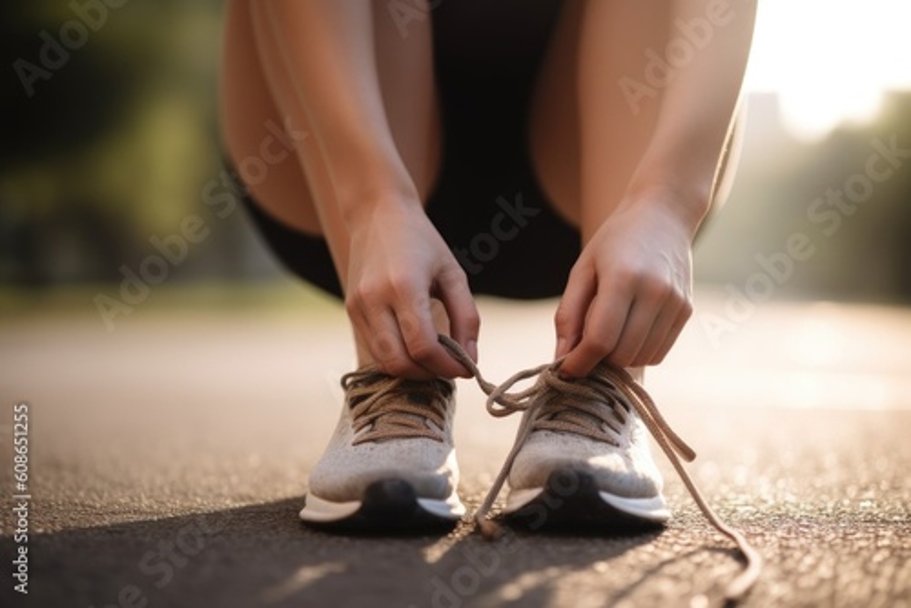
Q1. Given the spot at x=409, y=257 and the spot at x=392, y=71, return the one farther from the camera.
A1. the spot at x=392, y=71

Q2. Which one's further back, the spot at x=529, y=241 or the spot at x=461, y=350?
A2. The spot at x=529, y=241, I'd say.

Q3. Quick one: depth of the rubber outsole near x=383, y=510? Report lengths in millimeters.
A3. The camera is 1005 mm from the rubber outsole near x=383, y=510.

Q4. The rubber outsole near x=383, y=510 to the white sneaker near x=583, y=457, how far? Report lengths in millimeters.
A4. 127 mm or so.

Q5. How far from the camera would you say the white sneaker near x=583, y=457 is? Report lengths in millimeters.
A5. Close to 1028 mm.

